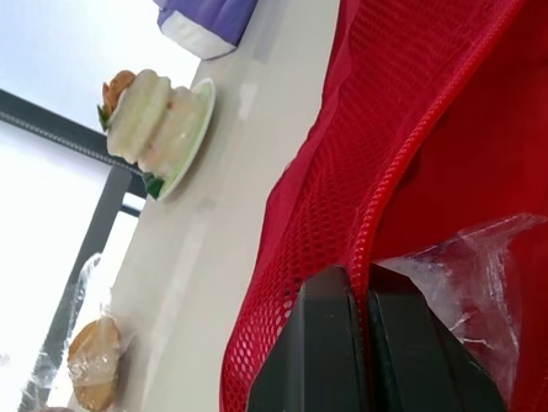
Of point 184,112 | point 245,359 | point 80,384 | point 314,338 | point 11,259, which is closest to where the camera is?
point 314,338

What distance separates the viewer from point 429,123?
0.305 feet

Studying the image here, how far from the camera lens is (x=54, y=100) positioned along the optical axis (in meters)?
0.706

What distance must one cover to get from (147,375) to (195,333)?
0.065 metres

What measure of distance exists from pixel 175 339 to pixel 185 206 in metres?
0.122

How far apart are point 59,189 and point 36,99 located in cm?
13.2

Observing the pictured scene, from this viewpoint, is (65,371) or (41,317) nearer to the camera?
(65,371)

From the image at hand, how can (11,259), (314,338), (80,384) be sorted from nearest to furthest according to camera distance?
(314,338) → (80,384) → (11,259)

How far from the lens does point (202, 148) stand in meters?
0.415

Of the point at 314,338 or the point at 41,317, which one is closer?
the point at 314,338

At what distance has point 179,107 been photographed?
412mm

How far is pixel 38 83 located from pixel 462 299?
2.367ft

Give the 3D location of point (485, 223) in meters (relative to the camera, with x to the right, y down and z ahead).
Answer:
(0.054, 0.005, 0.120)

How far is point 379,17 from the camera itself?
0.156 m

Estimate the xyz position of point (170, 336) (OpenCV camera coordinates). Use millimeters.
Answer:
(-66, 84, 314)

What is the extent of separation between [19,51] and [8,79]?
4.1 cm

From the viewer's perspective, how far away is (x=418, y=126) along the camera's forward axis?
9.4cm

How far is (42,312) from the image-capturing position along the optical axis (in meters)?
0.651

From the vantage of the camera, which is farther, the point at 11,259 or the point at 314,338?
the point at 11,259

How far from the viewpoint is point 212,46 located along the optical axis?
48.1 cm

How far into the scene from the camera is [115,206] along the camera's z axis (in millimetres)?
699

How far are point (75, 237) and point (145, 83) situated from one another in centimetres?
35.0

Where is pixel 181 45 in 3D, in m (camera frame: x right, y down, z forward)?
(-0.095, -0.167, 0.521)
